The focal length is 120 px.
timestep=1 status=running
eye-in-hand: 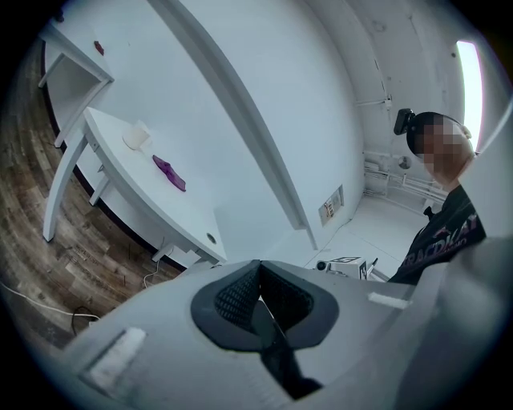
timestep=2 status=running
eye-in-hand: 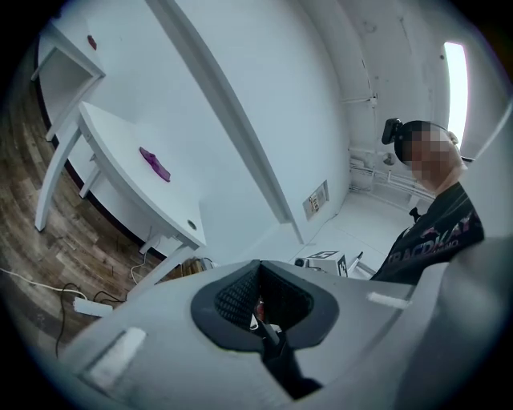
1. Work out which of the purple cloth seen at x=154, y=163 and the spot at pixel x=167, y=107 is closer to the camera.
The purple cloth seen at x=154, y=163
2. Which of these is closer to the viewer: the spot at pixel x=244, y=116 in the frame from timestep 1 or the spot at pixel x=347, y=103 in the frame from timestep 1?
The spot at pixel x=244, y=116 in the frame from timestep 1
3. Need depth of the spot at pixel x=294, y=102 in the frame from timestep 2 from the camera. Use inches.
36.6 in
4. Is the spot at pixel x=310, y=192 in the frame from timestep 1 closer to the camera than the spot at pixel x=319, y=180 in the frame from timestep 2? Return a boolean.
True
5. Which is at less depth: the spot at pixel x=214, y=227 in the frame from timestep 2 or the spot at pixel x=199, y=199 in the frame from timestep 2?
The spot at pixel x=199, y=199 in the frame from timestep 2
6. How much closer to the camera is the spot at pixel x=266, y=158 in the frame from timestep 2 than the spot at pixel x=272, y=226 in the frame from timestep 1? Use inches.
12.3 in
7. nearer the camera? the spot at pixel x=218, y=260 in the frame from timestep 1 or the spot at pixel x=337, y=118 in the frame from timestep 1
The spot at pixel x=218, y=260 in the frame from timestep 1
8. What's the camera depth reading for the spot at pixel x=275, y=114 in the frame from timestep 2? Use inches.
35.1 in
